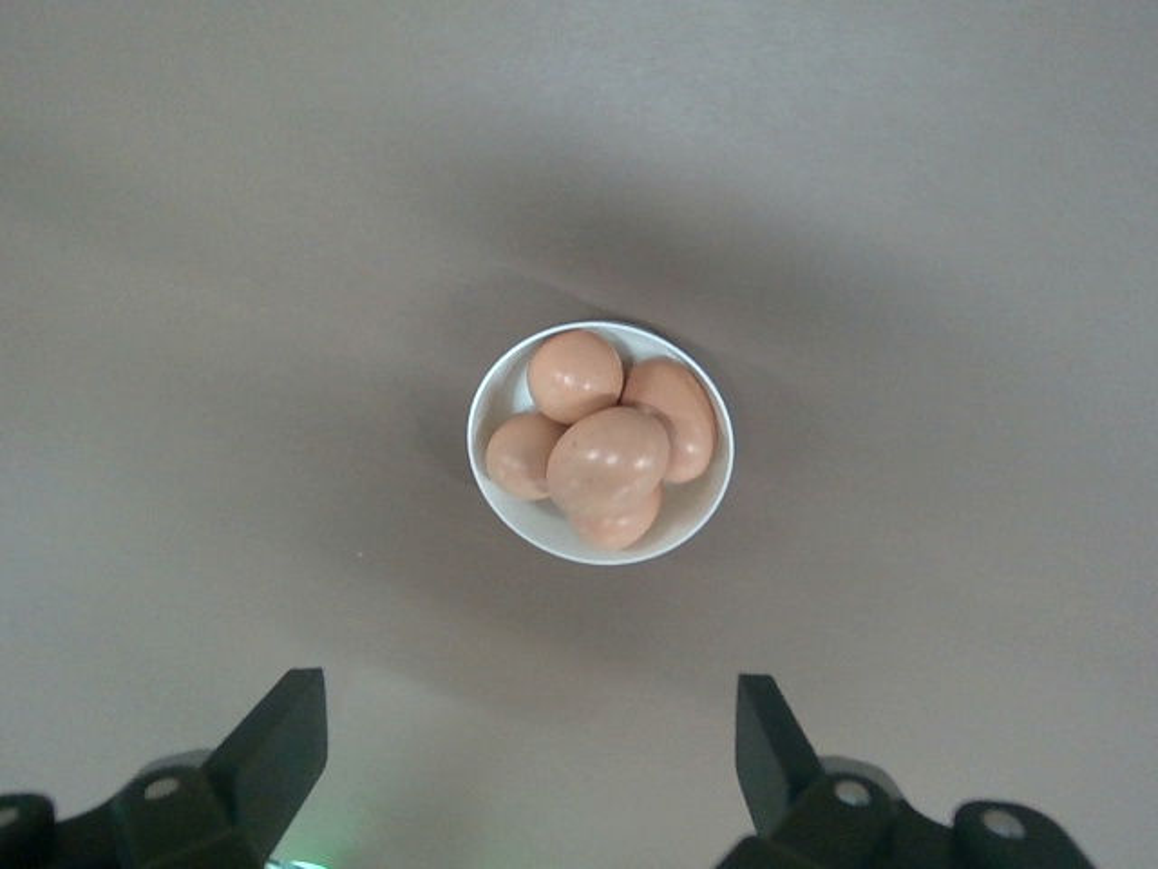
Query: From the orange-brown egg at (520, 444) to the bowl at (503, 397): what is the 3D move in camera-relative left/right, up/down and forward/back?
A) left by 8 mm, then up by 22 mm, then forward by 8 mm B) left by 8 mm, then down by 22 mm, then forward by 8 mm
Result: A
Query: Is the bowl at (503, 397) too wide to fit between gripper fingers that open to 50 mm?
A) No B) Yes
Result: B
